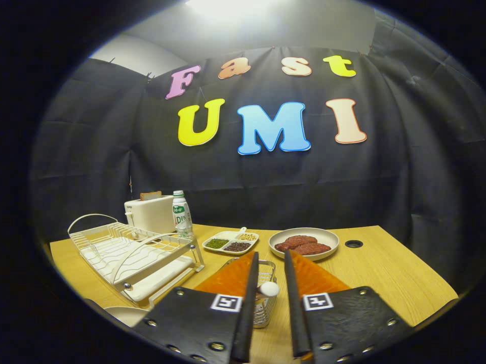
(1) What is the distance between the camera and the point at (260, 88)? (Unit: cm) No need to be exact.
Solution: 80cm
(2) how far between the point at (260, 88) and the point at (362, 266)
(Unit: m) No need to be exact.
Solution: 1.01m
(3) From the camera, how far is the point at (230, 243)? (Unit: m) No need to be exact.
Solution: 0.48m
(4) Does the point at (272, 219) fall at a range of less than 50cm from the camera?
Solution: no
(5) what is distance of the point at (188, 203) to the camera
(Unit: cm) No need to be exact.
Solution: 88cm
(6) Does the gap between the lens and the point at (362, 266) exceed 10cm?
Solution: yes
